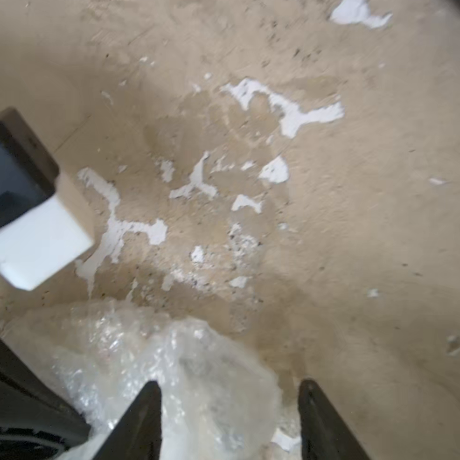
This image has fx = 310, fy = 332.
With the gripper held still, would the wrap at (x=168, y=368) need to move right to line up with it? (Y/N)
Y
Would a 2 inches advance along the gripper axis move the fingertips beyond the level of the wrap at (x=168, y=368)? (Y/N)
Y
